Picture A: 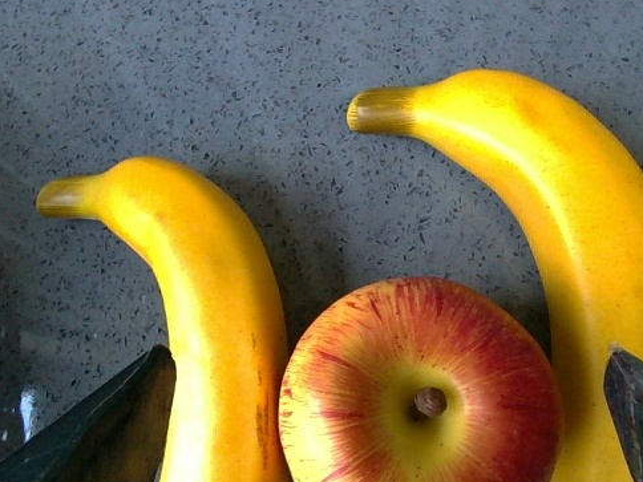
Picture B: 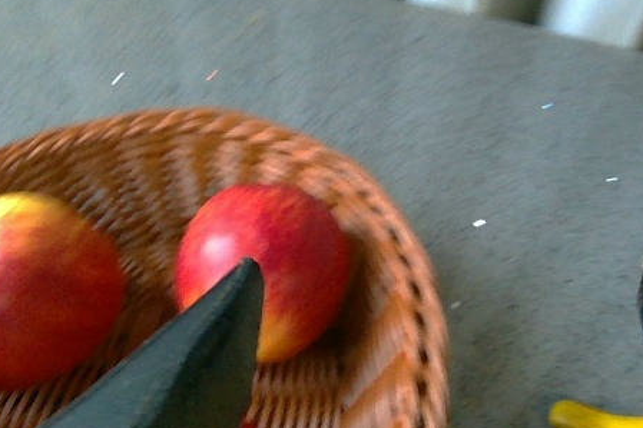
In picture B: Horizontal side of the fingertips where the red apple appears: left
